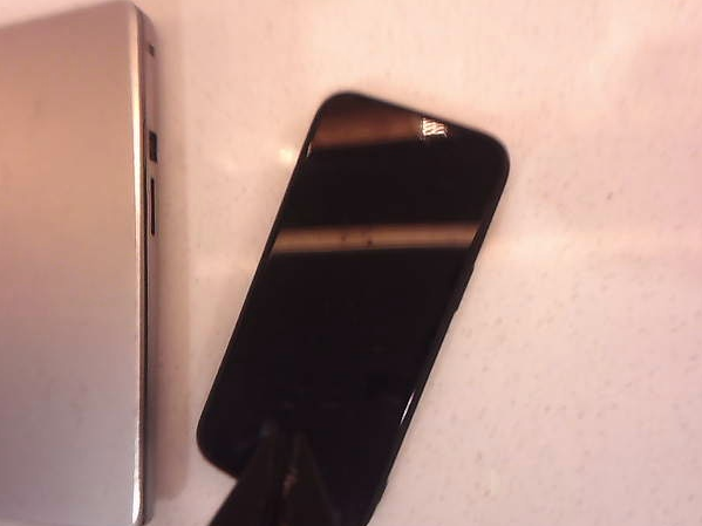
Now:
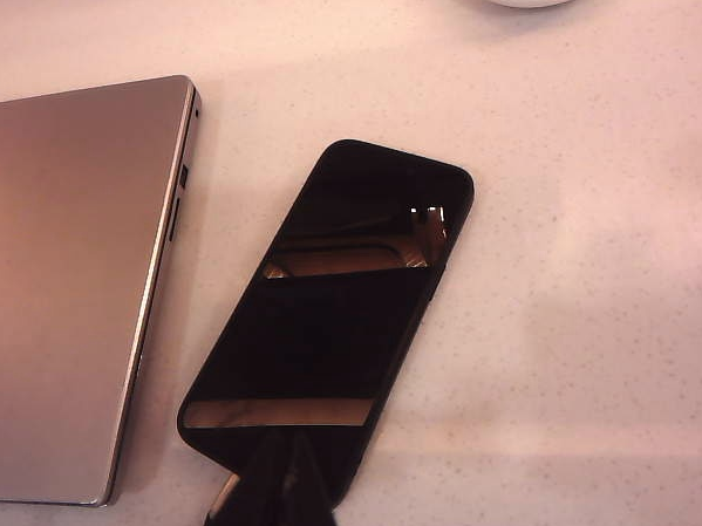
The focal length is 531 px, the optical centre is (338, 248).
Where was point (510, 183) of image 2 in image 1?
[556, 145]
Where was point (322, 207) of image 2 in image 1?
[322, 191]
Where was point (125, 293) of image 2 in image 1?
[115, 308]
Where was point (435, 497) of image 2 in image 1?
[463, 516]
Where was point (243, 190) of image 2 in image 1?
[225, 156]
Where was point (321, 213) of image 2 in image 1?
[321, 199]
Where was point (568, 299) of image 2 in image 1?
[619, 304]
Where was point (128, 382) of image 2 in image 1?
[138, 410]
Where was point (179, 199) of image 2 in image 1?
[153, 179]
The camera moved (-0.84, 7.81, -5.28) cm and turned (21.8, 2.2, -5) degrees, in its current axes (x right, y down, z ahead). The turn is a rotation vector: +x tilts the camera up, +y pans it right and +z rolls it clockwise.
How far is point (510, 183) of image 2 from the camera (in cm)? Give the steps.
In image 1: (556, 145)
Lens distortion: small
With the camera's turn undone = (556, 145) rotated by (-21.8, -2.2, 5) degrees = (533, 368)
Disparity in y = 368 - 183 = 185 px
Pixels from centre = 368 - 248 = 120 px
Depth = (focal length * move down - pixels from centre * move ahead) / disparity = (531 * 7.81 - 120 * (-5.28)) / 185 = (4147.11 - (-633.6)) / 185 = 4780.71 / 185 = 25.8 cm
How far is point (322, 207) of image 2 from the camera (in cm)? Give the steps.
In image 1: (322, 191)
Lens distortion: small
With the camera's turn undone = (322, 191) rotated by (-21.8, -2.2, 5) degrees = (297, 395)
Disparity in y = 395 - 207 = 188 px
Pixels from centre = 395 - 248 = 147 px
Depth = (focal length * move down - pixels from centre * move ahead) / disparity = (531 * 7.81 - 147 * (-5.28)) / 188 = (4147.11 - (-776.16)) / 188 = 4923.27 / 188 = 26.2 cm
